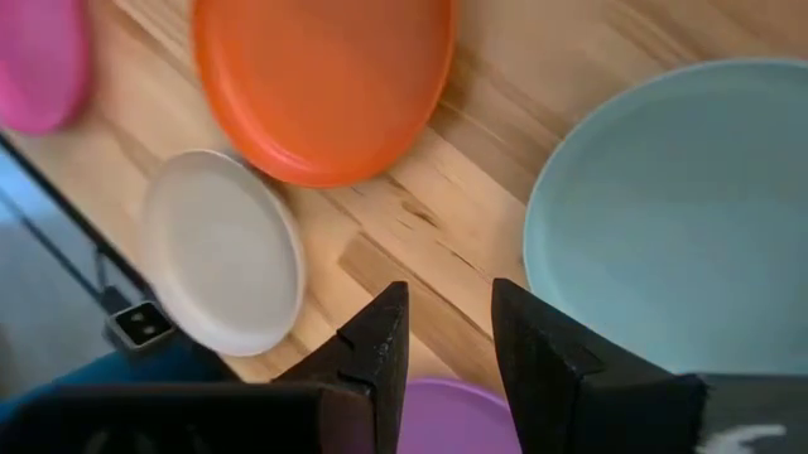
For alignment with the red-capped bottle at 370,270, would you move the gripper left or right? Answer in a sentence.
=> I don't see the red-capped bottle anywhere in the frame.
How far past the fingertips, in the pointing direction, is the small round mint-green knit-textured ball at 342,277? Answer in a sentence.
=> I'd need a view that shows the small round mint-green knit-textured ball, and this one doesn't.
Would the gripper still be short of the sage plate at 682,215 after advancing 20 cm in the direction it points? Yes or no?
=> no
